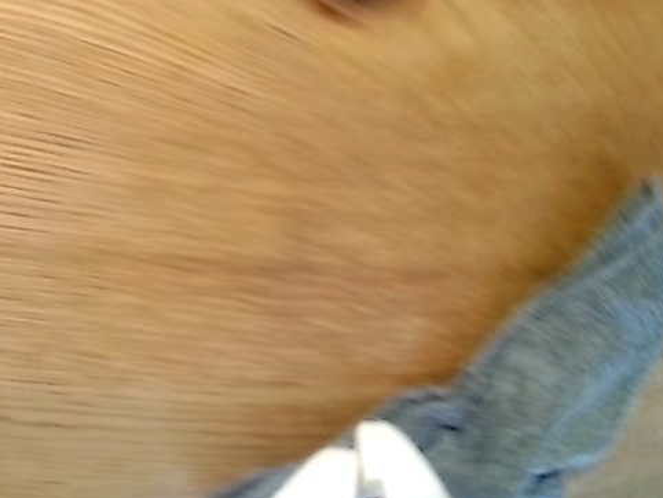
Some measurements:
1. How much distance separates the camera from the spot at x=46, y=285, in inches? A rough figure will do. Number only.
6
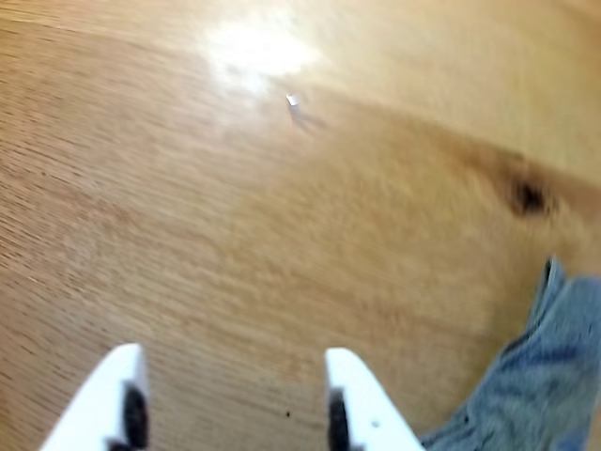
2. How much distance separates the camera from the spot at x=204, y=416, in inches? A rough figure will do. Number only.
6
